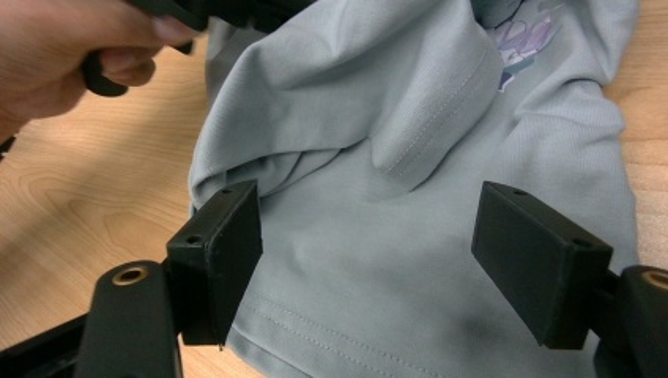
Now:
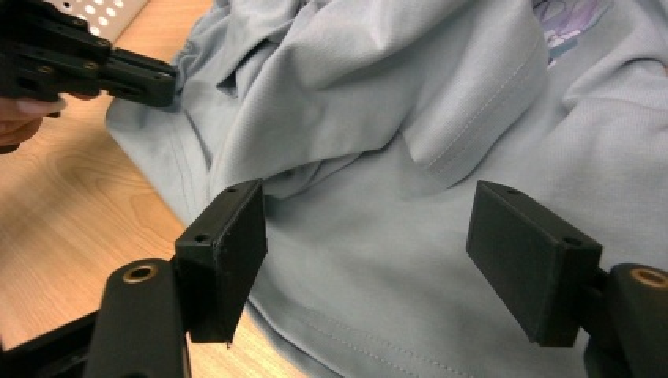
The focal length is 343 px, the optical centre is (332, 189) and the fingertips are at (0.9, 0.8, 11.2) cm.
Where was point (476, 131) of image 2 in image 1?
[431, 138]
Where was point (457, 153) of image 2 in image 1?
[414, 158]
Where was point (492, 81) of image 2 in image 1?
[442, 91]
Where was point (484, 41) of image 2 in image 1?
[433, 55]
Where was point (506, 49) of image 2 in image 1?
[453, 62]
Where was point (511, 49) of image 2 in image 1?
[458, 62]
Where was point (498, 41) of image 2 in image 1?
[446, 55]
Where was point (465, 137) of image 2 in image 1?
[420, 143]
